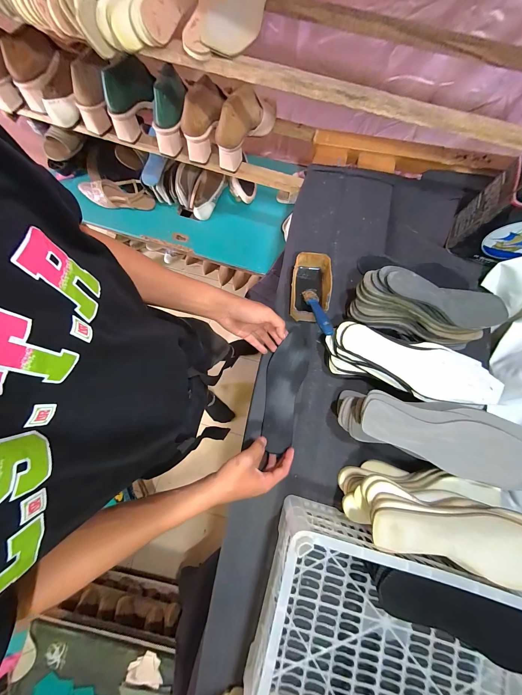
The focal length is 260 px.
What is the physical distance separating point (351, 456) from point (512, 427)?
0.833 feet

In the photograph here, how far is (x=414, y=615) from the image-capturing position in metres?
0.367

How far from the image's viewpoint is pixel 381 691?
43.0 centimetres

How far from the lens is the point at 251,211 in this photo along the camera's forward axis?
0.900 meters

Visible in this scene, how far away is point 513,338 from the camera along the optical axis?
0.573m

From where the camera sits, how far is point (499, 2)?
1.944ft

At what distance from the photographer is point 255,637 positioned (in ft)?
1.465

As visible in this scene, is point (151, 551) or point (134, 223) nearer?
point (134, 223)

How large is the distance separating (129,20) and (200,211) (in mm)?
438

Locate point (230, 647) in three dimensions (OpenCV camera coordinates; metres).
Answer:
(-0.055, 0.541, 0.461)

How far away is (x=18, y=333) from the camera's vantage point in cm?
15.6

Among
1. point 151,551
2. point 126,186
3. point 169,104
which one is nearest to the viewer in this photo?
point 169,104

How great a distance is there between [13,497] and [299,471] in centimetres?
43.7

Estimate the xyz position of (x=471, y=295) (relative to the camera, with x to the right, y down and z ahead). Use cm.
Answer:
(39.9, -9.8, 48.6)

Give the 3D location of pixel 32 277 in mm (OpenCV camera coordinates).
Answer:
(-150, -46, 167)

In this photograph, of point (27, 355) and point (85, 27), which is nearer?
point (27, 355)

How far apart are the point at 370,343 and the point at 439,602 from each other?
1.297 feet

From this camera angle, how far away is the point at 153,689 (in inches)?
24.48

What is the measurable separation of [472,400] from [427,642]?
428 mm

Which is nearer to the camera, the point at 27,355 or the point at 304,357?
the point at 27,355

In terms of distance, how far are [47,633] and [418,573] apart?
924mm

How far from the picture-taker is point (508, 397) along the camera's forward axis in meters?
0.563

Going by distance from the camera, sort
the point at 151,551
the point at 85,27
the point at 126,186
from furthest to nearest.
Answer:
the point at 151,551
the point at 126,186
the point at 85,27
